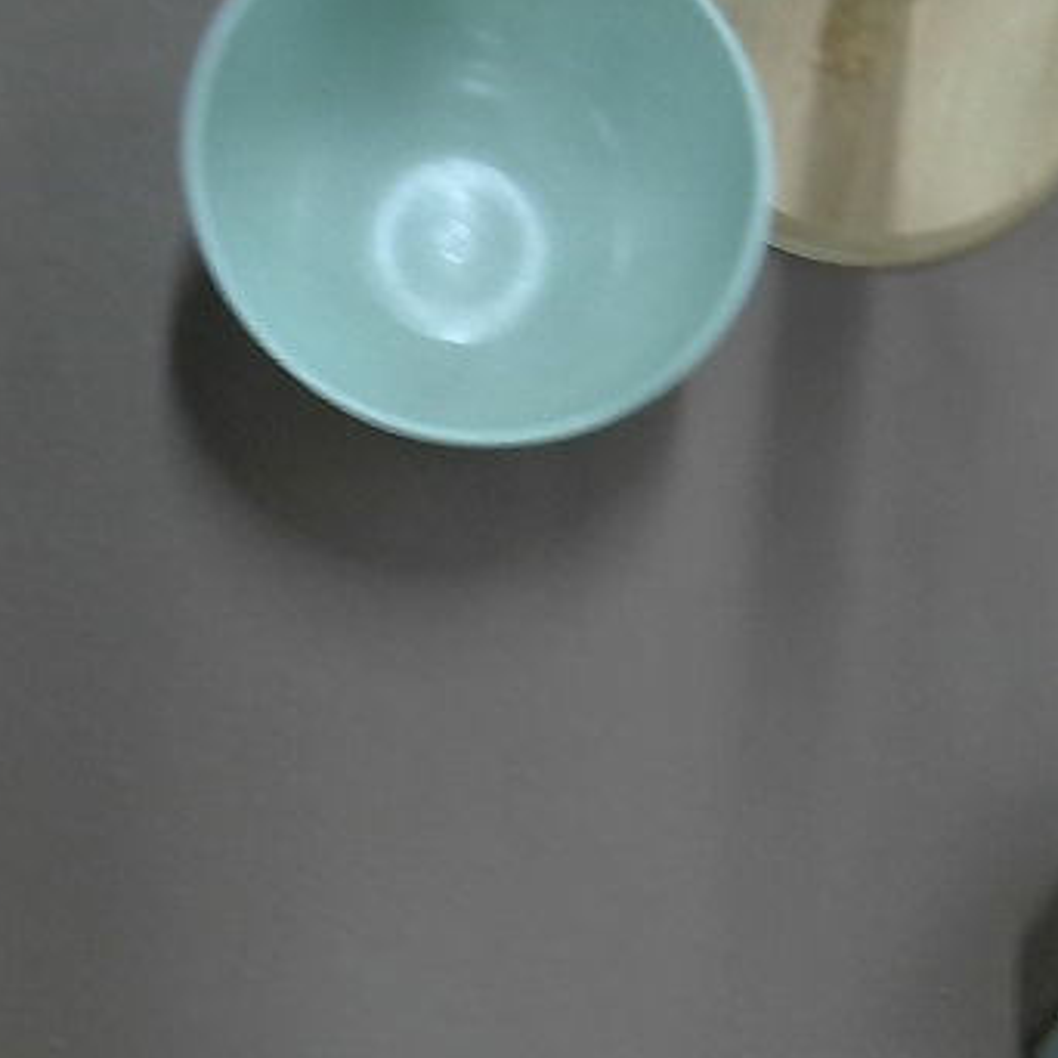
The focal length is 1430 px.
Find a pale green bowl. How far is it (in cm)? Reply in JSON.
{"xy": [477, 156], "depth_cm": 37.3}
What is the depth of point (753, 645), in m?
0.382
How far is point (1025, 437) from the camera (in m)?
0.398
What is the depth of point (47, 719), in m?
0.355
